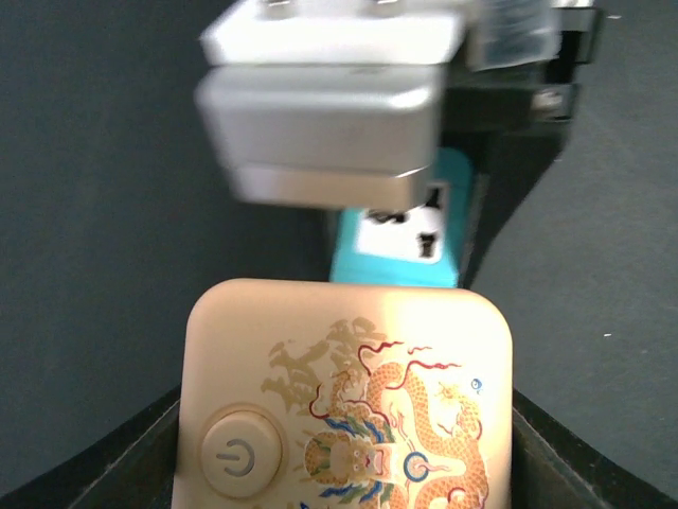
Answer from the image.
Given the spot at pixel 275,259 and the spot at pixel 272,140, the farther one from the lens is the spot at pixel 275,259.
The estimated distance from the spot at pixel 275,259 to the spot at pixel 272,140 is 138 mm.
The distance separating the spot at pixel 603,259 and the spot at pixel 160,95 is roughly 239 mm.
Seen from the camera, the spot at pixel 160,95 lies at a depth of 233 mm.
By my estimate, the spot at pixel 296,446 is 73 mm from the camera.
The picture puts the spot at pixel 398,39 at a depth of 69 mm.
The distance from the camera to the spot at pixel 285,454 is 73 mm.
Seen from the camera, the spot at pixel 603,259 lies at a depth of 178 mm.
